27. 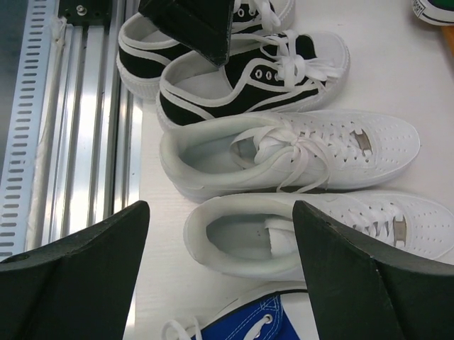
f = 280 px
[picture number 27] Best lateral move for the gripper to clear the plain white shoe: left.
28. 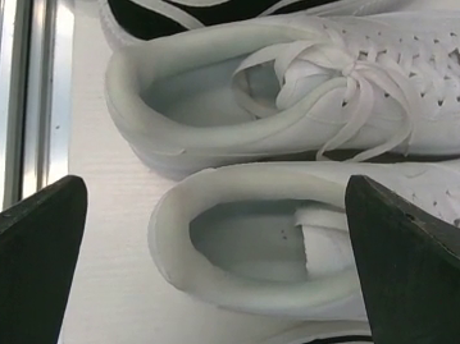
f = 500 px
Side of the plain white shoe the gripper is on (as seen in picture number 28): left
